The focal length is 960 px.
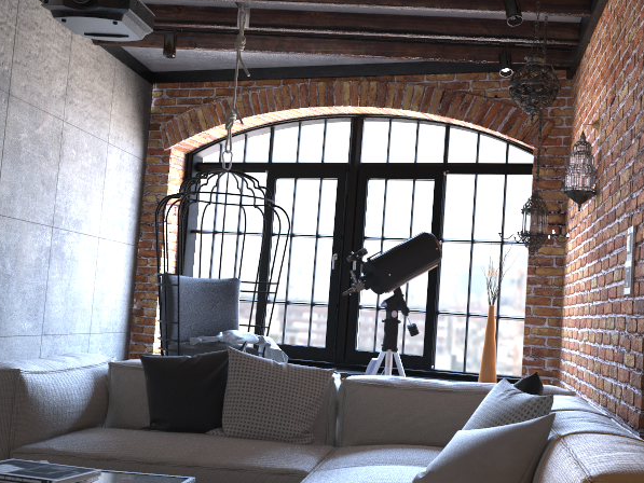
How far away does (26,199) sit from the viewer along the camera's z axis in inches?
225

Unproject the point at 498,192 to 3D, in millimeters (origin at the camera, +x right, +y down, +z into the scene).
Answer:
(8315, -2307, 44451)

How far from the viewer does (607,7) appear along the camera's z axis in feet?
15.3

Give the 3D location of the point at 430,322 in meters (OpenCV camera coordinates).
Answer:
(0.78, 0.58, 6.78)

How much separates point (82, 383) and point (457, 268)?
135 feet

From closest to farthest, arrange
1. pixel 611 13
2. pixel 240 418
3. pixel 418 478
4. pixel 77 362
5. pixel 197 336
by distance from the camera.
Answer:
pixel 418 478 < pixel 240 418 < pixel 77 362 < pixel 611 13 < pixel 197 336

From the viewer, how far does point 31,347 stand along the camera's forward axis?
5.92 meters

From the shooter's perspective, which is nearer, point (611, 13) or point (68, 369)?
point (68, 369)

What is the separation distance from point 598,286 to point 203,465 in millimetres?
2056

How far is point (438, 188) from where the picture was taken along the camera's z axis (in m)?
6.85

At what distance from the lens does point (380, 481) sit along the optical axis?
2984 mm

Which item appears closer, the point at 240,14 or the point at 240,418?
the point at 240,418

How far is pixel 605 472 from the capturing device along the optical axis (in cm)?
205

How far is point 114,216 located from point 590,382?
12.8ft

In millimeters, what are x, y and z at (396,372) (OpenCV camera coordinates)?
(531, 932, 6795)

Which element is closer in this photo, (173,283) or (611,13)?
(611,13)

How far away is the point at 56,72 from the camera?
6.00m

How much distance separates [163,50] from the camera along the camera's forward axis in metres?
6.35

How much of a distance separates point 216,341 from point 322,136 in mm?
40728

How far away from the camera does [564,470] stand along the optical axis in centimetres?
229

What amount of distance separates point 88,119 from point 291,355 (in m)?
2.25

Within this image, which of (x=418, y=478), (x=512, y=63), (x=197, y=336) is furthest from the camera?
(x=512, y=63)

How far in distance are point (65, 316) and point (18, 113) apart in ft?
4.76
